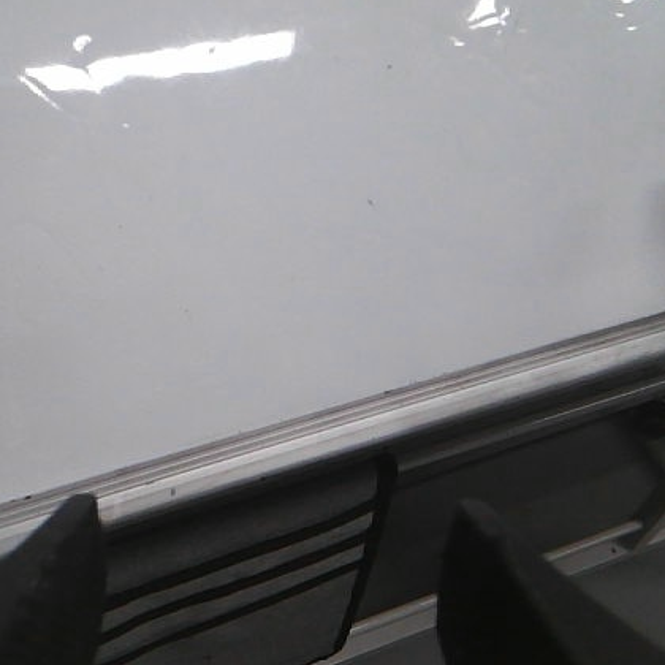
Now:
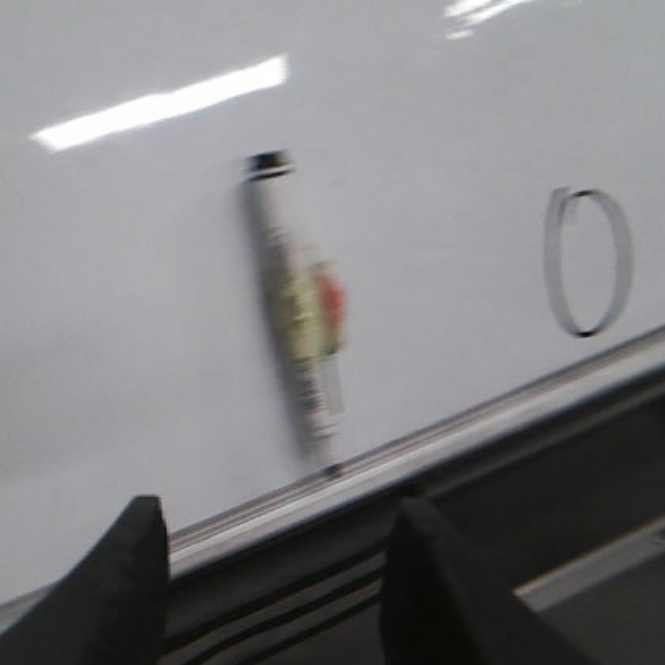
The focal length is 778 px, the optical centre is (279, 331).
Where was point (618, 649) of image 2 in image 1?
hidden
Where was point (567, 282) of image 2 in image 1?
[610, 230]
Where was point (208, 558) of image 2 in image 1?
[153, 505]
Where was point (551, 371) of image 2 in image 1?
[576, 333]
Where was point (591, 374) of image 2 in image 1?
[619, 342]
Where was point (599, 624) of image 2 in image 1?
hidden
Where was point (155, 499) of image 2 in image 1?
on the gripper
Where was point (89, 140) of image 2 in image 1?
out of view
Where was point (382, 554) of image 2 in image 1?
[341, 530]
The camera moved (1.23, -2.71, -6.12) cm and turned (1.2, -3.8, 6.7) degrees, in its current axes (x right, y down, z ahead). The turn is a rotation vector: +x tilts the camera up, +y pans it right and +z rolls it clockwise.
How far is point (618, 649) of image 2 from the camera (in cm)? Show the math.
Same point in image 1: hidden, so can't triangulate
Estimated depth ≈ 108.5 cm
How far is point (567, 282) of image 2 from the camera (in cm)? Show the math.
Same point in image 1: (610, 230)
Lens distortion: small
Corrected for the turn = (610, 230) rotated by (-1.2, 3.8, -6.7) degrees = (658, 202)
Parallax in x = 658 - 567 = 91 px
Pixels from centre = 658 - 279 = 379 px
Depth = (focal length * move right - pixels from centre * move ahead) / parallax = (778 * 1.23 - 379 * (-6.12)) / 91 = (956.94 - (-2319.48)) / 91 = 3276.42 / 91 = 36.0 cm
